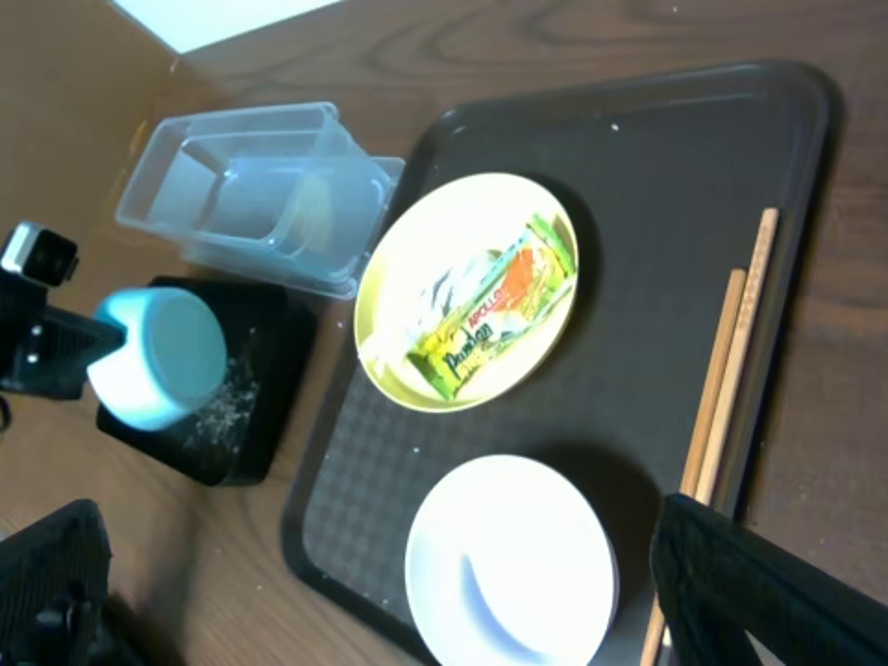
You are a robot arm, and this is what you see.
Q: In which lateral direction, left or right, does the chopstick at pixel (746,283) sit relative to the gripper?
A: right
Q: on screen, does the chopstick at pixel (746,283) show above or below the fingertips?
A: above
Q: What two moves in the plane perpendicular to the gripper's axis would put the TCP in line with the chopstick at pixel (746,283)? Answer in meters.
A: right 0.204 meters, down 0.040 meters
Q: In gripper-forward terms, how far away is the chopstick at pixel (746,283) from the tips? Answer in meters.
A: about 0.234 meters
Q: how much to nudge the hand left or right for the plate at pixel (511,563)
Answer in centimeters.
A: right 8.3 centimeters
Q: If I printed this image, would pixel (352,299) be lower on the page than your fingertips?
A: no
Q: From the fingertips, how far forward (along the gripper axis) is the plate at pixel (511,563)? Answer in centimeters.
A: about 19.2 centimeters
